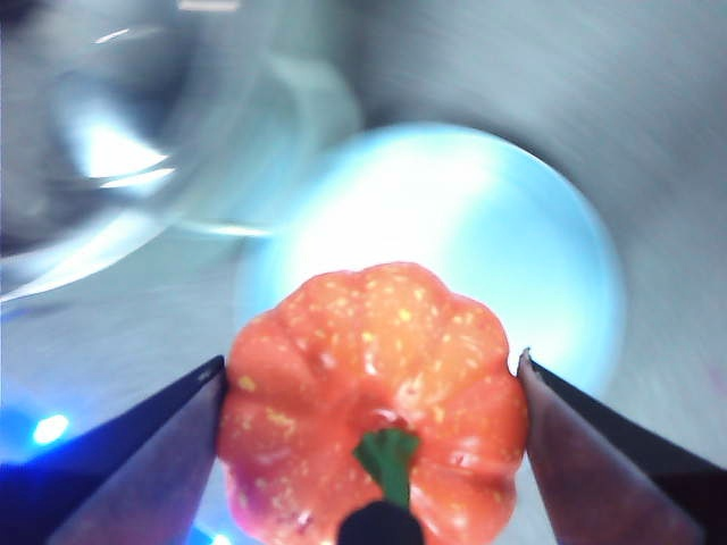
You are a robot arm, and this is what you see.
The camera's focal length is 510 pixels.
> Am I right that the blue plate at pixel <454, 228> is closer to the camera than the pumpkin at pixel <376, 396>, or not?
No
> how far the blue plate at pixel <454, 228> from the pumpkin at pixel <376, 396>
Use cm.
20.3 cm
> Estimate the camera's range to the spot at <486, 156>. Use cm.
27.9 cm.
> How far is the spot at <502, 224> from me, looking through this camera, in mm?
Roughly 294 mm from the viewpoint.
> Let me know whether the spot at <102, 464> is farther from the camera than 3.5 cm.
Yes
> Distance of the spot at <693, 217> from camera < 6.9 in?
No
